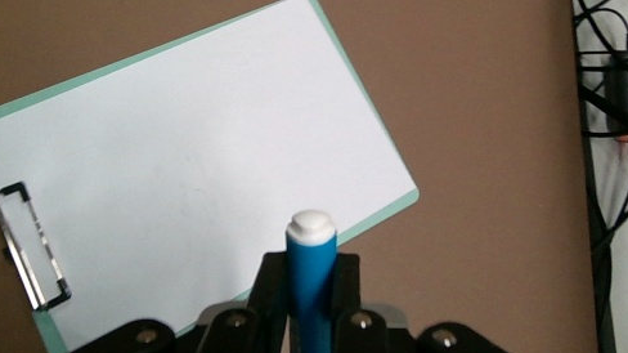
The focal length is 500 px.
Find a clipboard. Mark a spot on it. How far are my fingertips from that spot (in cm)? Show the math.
Where the fingertips would meet: pixel (314, 286), depth ≈ 16.4 cm
Clipboard: pixel (142, 181), depth ≈ 39.6 cm
Forward = object depth - fingertip depth = 39.6 - 16.4 = 23.2 cm
Right of the fingertips ≈ -15.3 cm
Down from the fingertips ≈ 0.1 cm
Total distance = √(forward² + right² + down²) = √(23.2² + (-15.3)² + 0.1²) = 27.8 cm
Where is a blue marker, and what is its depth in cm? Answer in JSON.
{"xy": [310, 232], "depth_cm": 14.4}
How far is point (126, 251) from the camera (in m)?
0.379
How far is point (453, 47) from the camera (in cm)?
50.1
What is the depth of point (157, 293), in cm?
37.7
